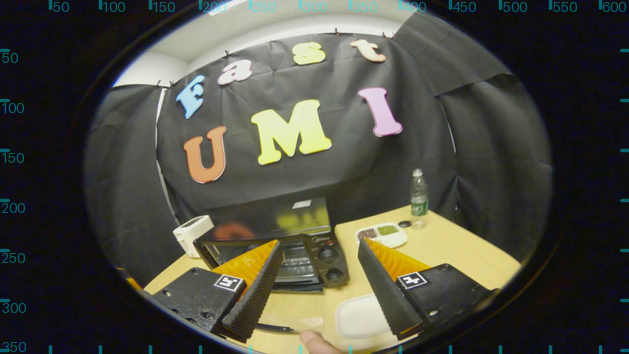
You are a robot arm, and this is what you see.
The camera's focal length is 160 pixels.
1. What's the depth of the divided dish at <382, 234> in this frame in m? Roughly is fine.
0.50 m.
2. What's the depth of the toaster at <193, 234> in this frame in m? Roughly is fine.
0.56 m.
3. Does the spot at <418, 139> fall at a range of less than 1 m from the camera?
Yes.
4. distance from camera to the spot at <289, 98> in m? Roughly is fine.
0.71 m.
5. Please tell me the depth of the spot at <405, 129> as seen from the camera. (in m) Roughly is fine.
0.71 m.
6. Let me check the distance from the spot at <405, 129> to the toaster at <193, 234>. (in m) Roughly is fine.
1.25 m.
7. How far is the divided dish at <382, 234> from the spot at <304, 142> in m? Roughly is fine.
0.57 m.
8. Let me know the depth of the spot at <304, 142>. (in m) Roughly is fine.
0.74 m.
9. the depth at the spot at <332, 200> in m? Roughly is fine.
0.75 m.
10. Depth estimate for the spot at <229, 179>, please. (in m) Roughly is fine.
0.74 m.
